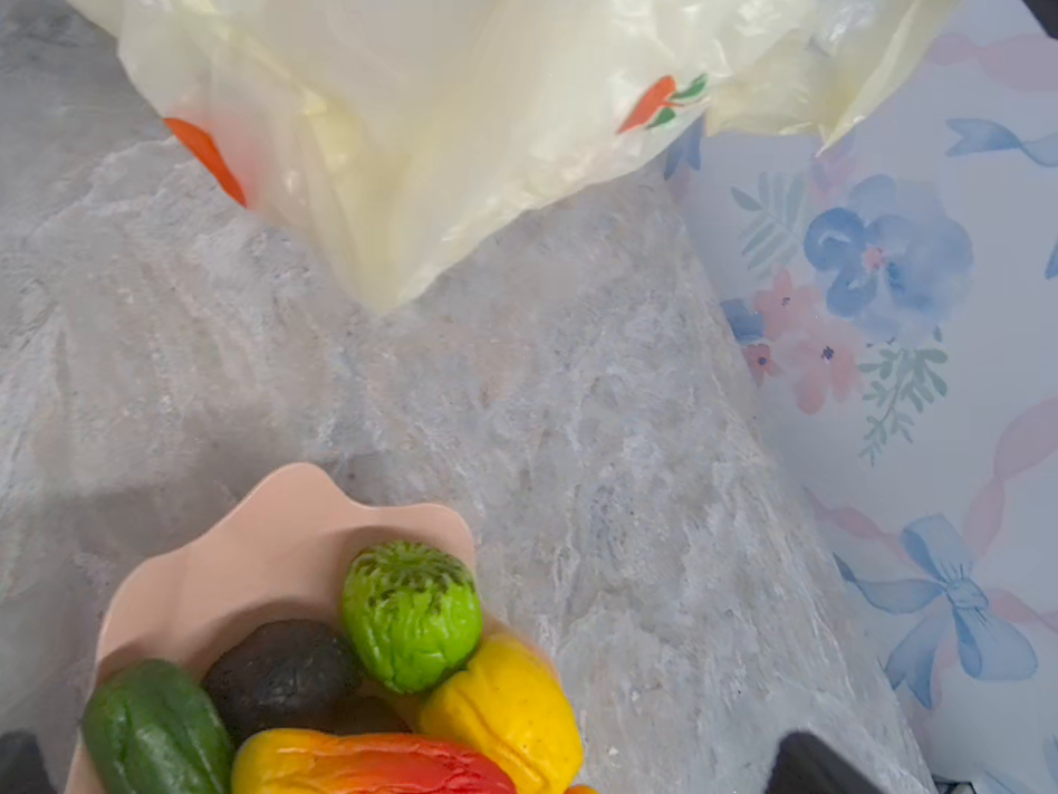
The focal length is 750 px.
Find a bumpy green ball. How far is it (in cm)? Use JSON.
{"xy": [414, 619], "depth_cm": 35.1}
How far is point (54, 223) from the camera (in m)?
0.41
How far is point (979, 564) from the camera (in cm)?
68.8
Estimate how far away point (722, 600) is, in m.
0.59
